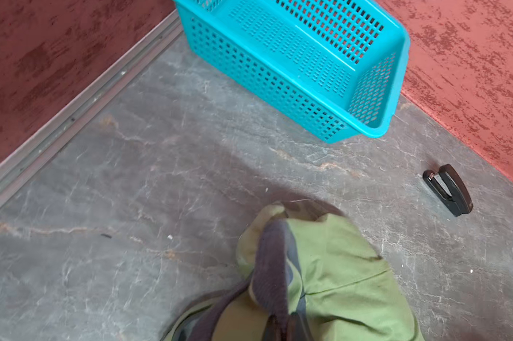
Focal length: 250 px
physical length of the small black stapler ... 10.0cm
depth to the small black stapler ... 49.6cm
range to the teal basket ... 47.8cm
